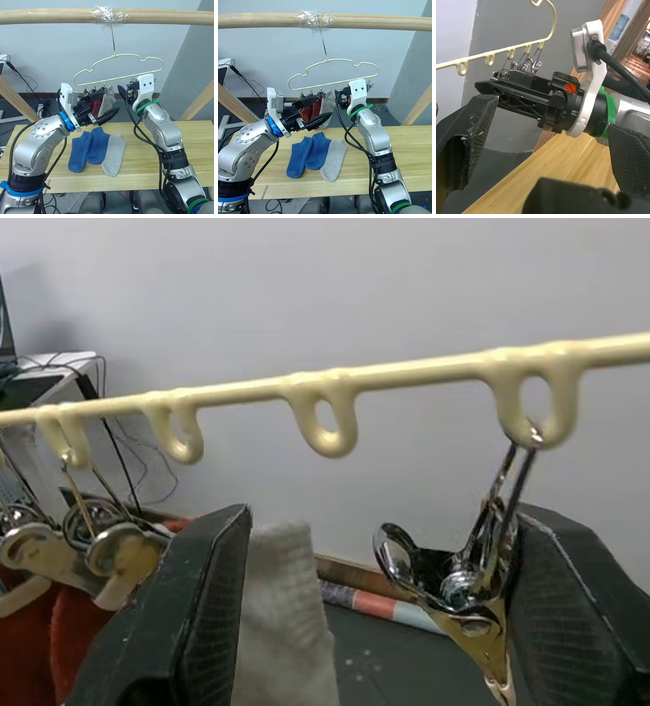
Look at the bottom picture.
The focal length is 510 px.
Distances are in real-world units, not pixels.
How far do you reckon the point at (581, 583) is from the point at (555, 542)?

0.9 centimeters

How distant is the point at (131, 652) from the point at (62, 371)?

102.4 centimeters

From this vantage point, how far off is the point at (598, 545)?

7.7 centimeters

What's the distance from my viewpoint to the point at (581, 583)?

6.9 centimeters

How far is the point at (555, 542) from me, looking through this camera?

7.8 centimeters

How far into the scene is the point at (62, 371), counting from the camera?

94.9 centimeters

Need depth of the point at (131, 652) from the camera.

6.2 centimeters

